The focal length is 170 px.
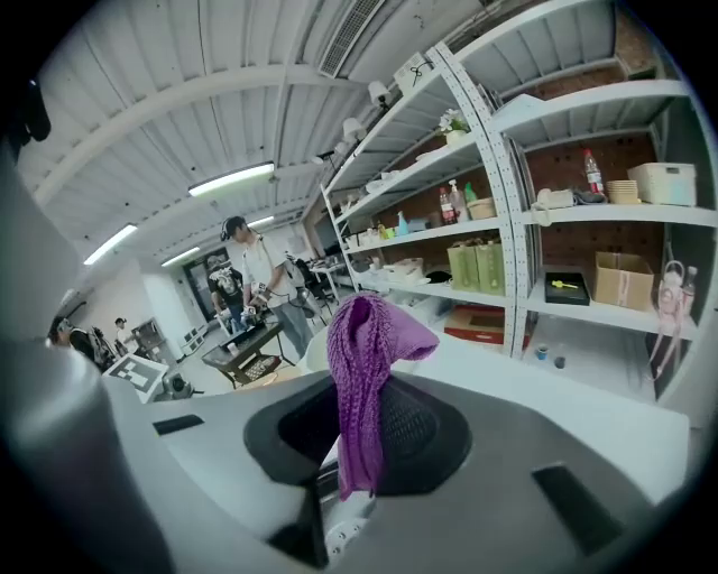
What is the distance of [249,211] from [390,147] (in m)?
4.187

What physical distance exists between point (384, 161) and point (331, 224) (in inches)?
55.94

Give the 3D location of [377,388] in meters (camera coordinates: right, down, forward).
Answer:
(0.009, 0.054, 0.082)

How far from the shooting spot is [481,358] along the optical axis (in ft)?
1.023

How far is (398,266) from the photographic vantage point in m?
1.563

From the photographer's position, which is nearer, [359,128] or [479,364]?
[479,364]

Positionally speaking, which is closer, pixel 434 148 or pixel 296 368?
pixel 296 368

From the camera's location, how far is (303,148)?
2297mm

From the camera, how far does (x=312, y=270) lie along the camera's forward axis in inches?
162.70

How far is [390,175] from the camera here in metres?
1.089

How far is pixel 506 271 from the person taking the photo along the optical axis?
689 mm

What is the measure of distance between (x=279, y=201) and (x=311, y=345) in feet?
16.265

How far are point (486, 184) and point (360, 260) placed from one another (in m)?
1.486

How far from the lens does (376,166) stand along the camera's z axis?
1.669 m

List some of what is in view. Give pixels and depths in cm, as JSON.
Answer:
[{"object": "cloth", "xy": [366, 370], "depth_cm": 8.2}]

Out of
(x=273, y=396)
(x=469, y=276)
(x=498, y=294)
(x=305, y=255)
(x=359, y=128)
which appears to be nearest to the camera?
(x=273, y=396)

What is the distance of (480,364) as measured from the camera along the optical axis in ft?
0.976

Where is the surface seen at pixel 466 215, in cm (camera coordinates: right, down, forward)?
(62.4, -42.0, 86.6)
